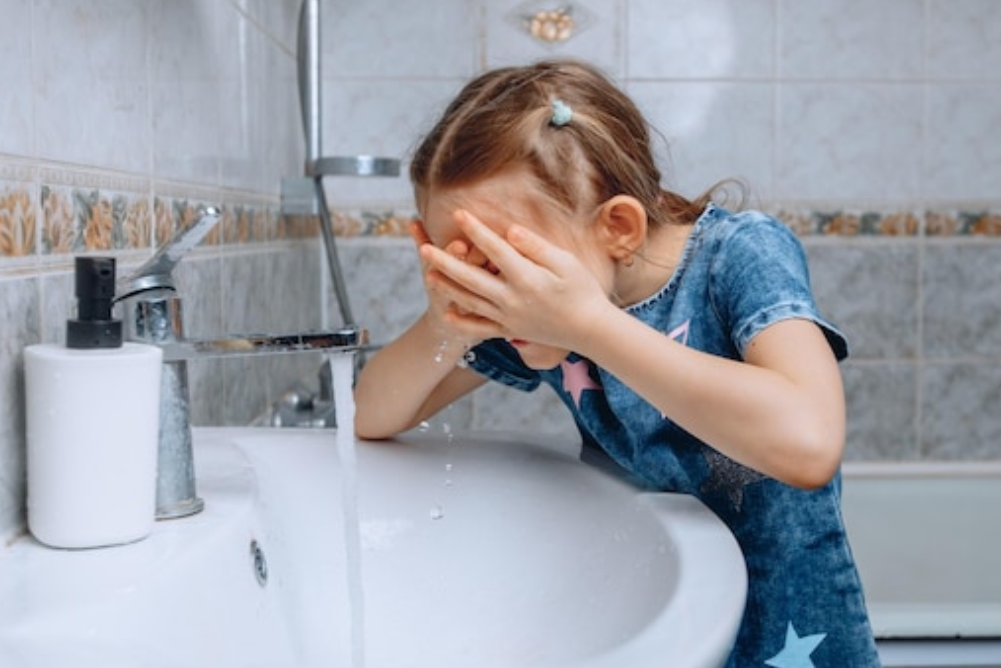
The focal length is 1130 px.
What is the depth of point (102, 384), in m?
0.541
